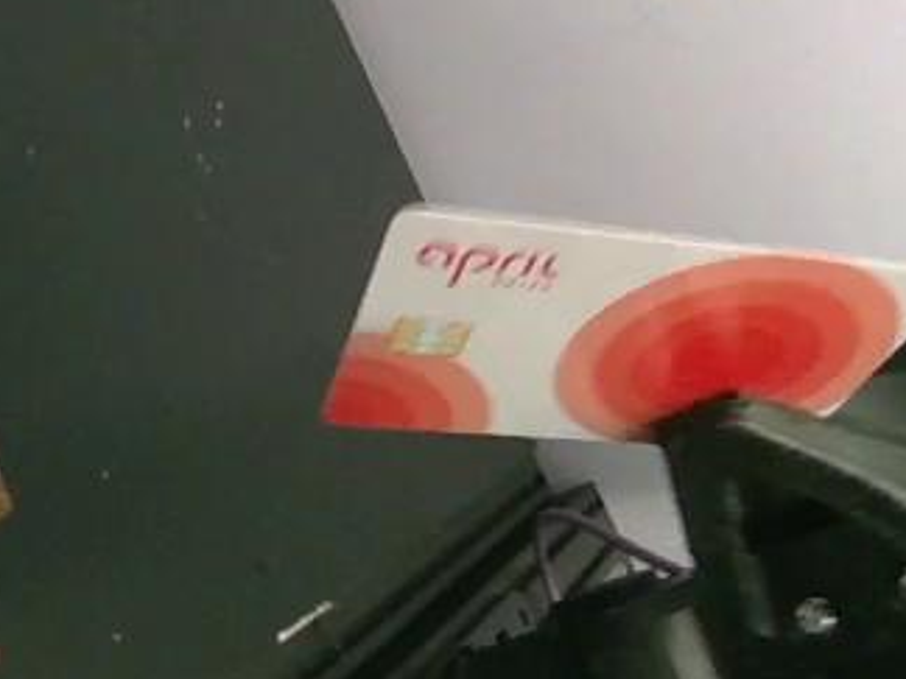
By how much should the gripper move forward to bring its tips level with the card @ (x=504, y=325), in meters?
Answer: It's 0.062 meters.
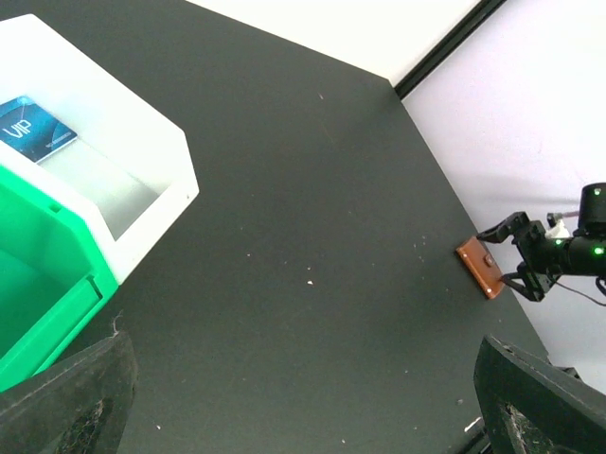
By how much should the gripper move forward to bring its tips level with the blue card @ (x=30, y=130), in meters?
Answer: It's 0.236 meters.
